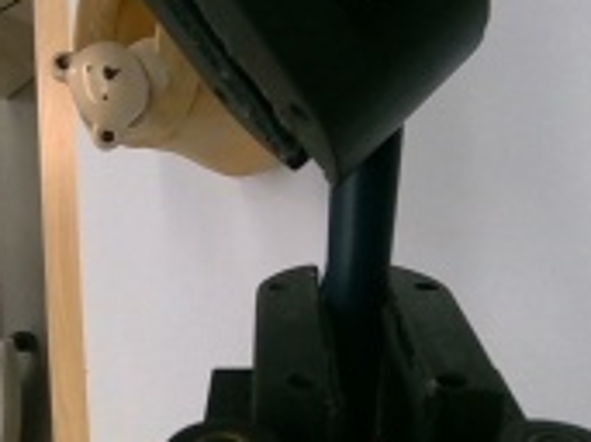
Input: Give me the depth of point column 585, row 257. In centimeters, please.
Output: I'd say 22.4 cm.
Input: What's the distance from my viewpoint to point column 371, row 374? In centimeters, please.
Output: Maybe 9.1 cm.
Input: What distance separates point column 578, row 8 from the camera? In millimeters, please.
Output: Estimated at 231 mm.
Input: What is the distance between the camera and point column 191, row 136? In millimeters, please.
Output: It's 283 mm away.
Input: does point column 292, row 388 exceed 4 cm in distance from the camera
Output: Yep
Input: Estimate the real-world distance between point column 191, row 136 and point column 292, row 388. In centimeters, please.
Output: About 21.8 cm, straight-line.
